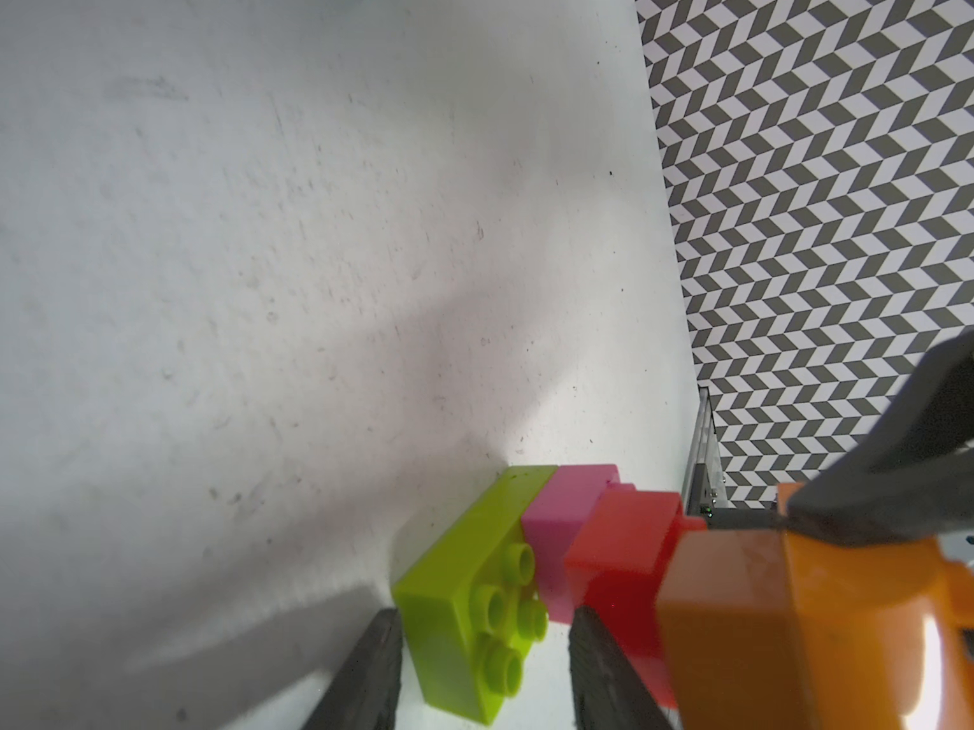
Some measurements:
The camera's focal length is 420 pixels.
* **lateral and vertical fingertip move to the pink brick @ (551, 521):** right by 0.02 metres, up by 0.01 metres
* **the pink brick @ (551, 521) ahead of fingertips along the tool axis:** 0.02 metres
